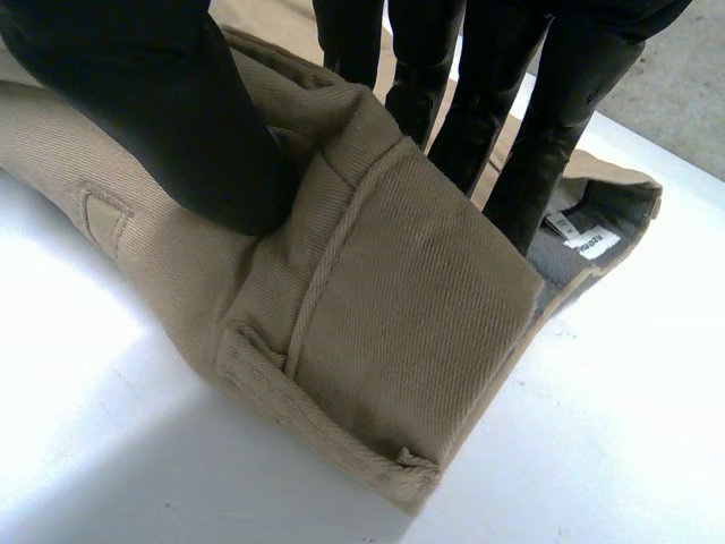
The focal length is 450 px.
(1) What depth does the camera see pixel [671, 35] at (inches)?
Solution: 22.0 in
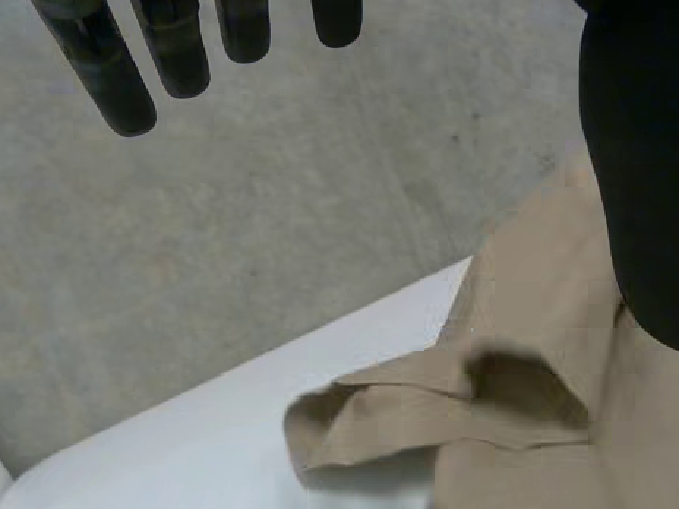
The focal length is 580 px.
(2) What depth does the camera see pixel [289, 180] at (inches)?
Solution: 28.1 in
